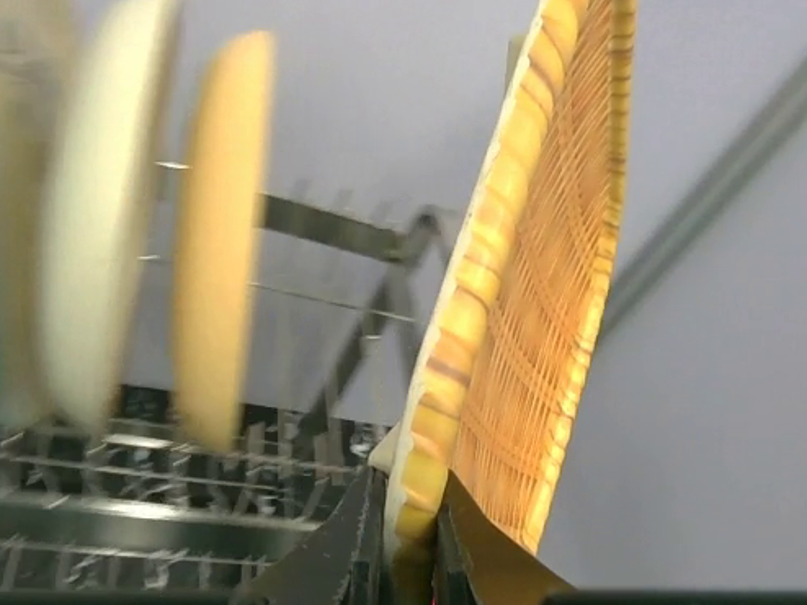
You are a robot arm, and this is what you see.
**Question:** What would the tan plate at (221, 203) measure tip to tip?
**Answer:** 16.2 cm

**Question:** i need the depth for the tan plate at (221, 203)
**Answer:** 22.4 cm

